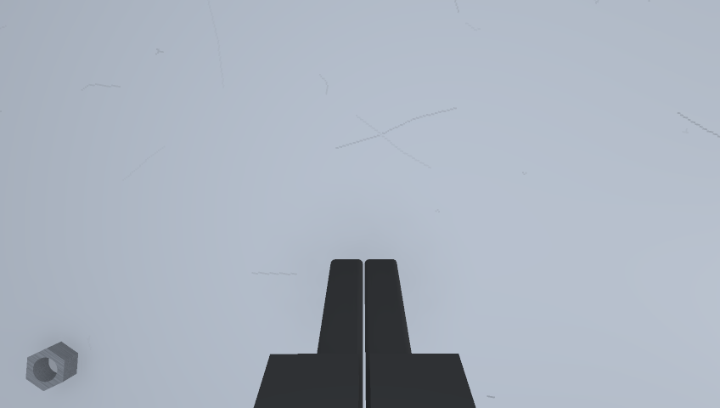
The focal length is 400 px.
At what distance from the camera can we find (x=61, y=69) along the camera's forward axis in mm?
177

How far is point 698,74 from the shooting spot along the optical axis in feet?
0.58

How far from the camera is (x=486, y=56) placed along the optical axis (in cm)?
17.6

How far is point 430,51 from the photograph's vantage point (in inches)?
6.95

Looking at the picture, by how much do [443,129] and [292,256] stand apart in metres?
0.09

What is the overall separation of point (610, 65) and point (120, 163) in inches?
8.76

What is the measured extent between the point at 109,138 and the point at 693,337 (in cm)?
27.5

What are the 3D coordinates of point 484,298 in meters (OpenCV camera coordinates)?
(0.055, 0.042, 0.177)

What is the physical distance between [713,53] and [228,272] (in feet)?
0.78

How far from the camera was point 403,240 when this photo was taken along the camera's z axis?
0.18 metres

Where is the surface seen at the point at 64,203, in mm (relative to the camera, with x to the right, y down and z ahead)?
(-133, 0, 178)

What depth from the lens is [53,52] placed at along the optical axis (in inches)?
6.99

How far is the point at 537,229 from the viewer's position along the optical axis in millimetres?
177

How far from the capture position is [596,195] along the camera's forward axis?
0.18 m
